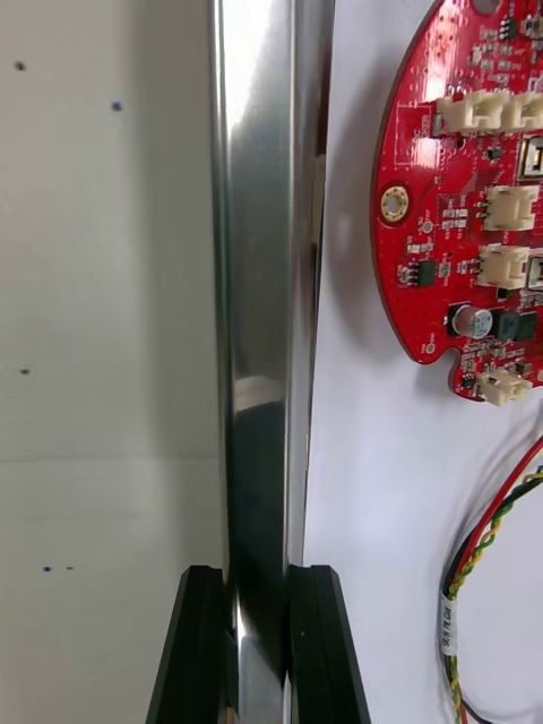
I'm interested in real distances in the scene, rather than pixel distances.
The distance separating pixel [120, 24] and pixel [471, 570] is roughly 18.9 centimetres.
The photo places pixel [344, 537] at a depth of 14.6 centimetres.
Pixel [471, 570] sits 15.7 centimetres from the camera.
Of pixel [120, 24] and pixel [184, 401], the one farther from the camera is pixel [184, 401].
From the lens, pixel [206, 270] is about 10.9 centimetres away.
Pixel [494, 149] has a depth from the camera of 10.7 centimetres.
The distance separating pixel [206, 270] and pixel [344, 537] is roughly 9.7 centimetres.
